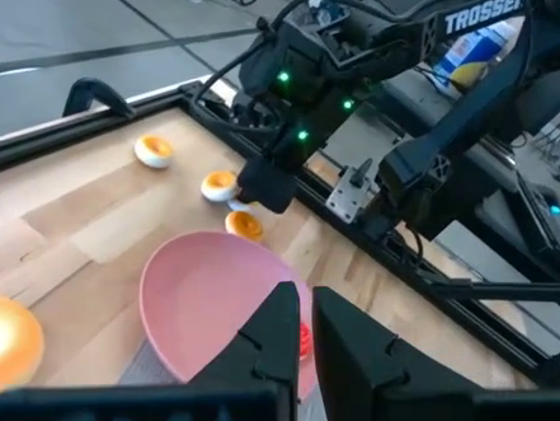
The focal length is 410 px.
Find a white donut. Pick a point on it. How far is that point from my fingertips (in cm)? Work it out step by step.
Where the fingertips would meet: pixel (311, 302), depth ≈ 11.0 cm
White donut: pixel (151, 148), depth ≈ 51.3 cm
Forward = object depth - fingertip depth = 51.3 - 11.0 = 40.3 cm
Right of the fingertips ≈ -16.1 cm
Down from the fingertips ≈ -12.1 cm
Distance = √(forward² + right² + down²) = √(40.3² + (-16.1)² + (-12.1)²) = 45.1 cm
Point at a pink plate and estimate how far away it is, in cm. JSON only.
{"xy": [211, 275], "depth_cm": 43.5}
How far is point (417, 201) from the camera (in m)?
0.58
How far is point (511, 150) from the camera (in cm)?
101.3
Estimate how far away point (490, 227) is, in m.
0.88
